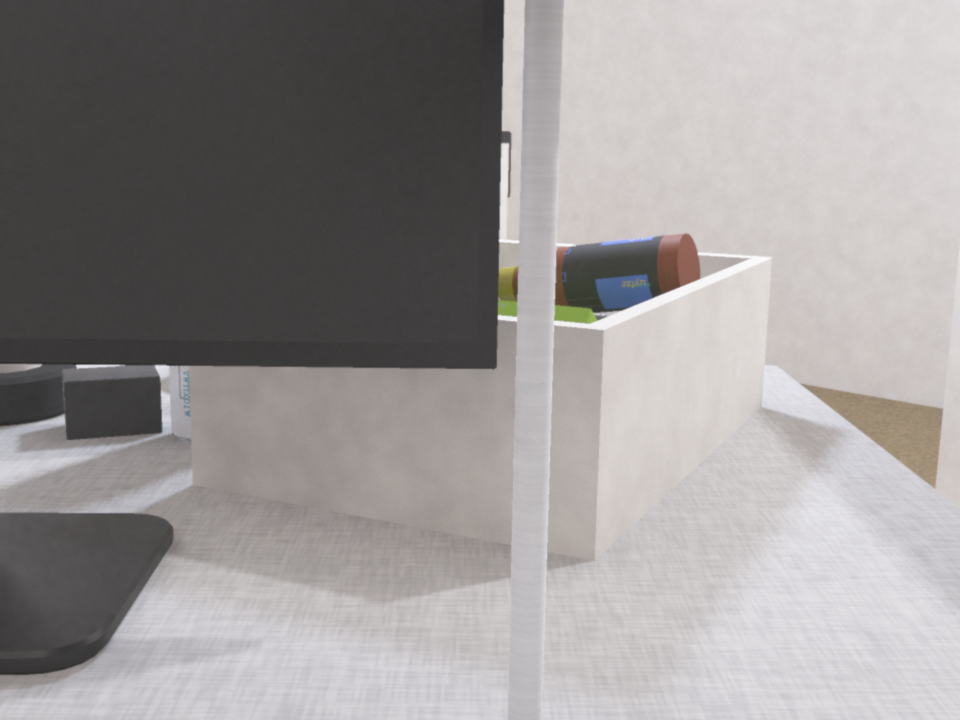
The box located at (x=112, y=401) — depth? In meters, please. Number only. 0.798
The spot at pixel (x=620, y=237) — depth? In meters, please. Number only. 4.454
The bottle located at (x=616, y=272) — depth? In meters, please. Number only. 0.824
